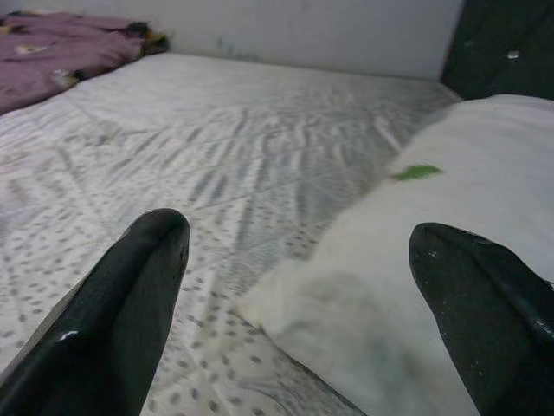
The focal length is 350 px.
Question: Depth to the surface at [511, 57], please. Measure in centimetres.
Answer: 89.4 centimeters

Question: Say whether the surface at [436, 278] sits closer to the lens than the surface at [272, 347] does.
Answer: yep

Question: Say the depth of the surface at [430, 154]. Measure in centimetres.
Answer: 34.8 centimeters

Question: I wonder if the surface at [492, 353] is further away from the camera than the surface at [415, 402].
Answer: nope

Question: distance from camera to the surface at [525, 239] (centimetres)?
Answer: 22.5 centimeters

